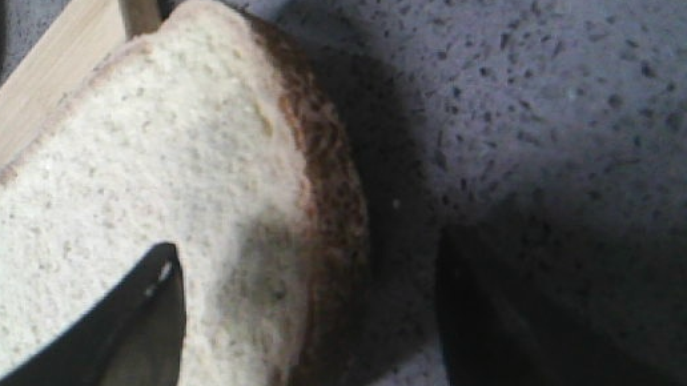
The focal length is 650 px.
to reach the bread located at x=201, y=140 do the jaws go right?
No
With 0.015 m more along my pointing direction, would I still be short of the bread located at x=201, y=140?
Yes
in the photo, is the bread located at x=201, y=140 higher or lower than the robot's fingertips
Higher
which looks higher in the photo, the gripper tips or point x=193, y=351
The gripper tips
